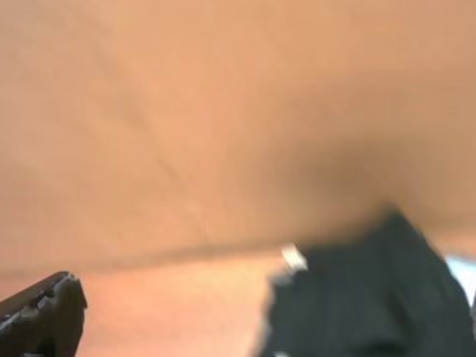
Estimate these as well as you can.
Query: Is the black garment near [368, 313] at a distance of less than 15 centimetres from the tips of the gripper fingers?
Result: No
